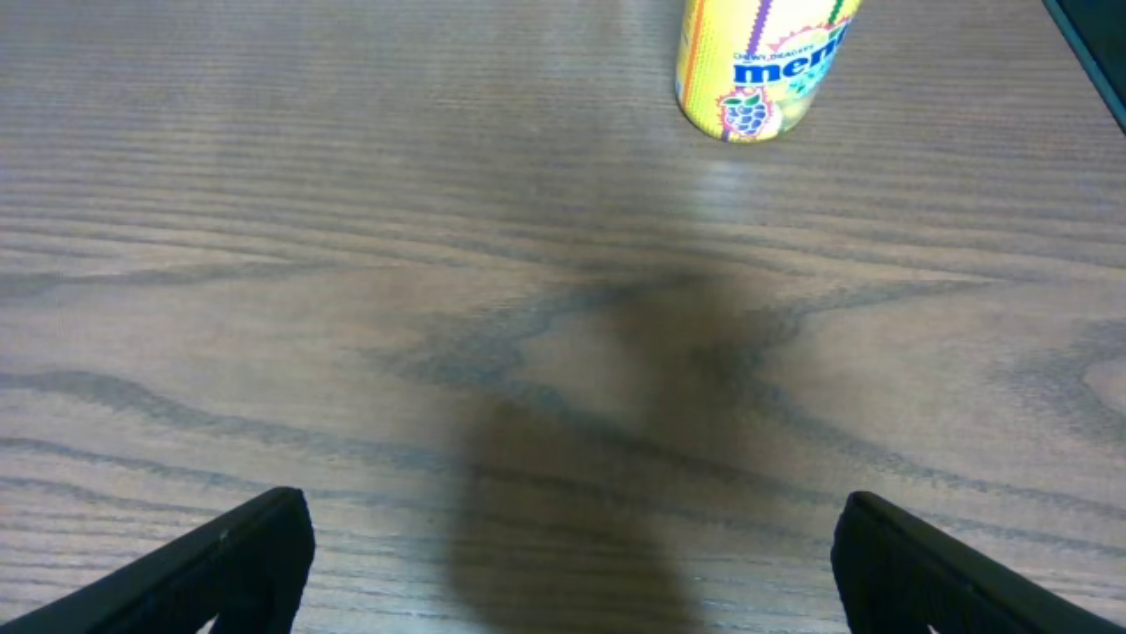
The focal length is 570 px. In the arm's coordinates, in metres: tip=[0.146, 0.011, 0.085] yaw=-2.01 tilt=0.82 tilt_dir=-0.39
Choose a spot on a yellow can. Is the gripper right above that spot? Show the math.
Yellow can: pixel (760, 44)
Going straight down, the gripper lands at: (579, 528)
Gap right in the picture ~ 0.061 m
Gap up in the picture ~ 0.148 m
Picture right, in the arm's axes = (cos(yaw), sin(yaw)) = (cos(-2.01), sin(-2.01)) = (-0.425, -0.905)
Picture up, in the arm's axes = (-sin(yaw), cos(yaw)) = (0.905, -0.425)
Move = gap right * picture right + gap up * picture up = 0.061 * (-0.425, -0.905) + 0.148 * (0.905, -0.425) = (0.108, -0.118) m
Goal = tip + move = (0.146, 0.011) + (0.108, -0.118) = (0.254, -0.107) m
Distance to move = sqrt(0.108**2 + (-0.118)**2) = 0.160 m
Lined up (within 0.02 m)? 0.160 >= 0.02, so no
